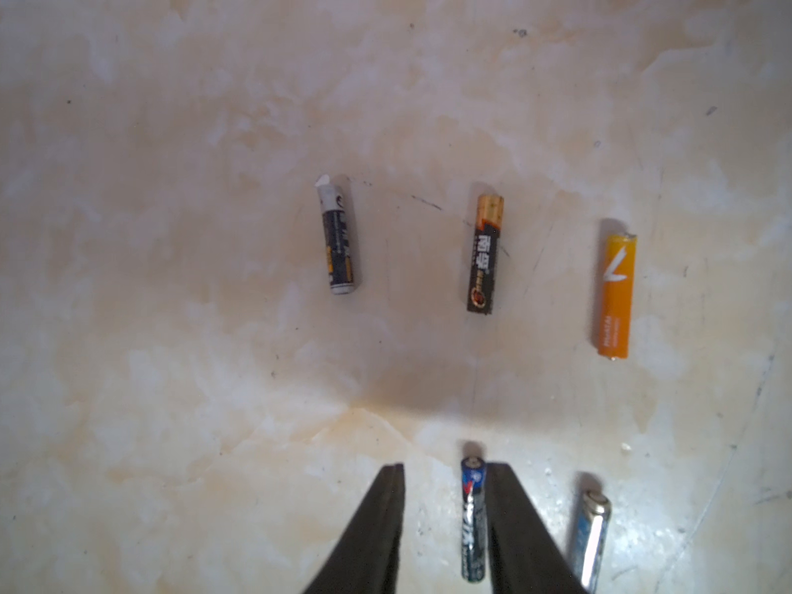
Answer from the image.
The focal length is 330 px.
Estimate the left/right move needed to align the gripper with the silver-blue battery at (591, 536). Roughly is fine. Right by 56mm.
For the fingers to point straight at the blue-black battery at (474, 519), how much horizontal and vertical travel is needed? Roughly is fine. Right by 13mm; down by 47mm.
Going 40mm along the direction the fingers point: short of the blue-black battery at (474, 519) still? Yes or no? No.
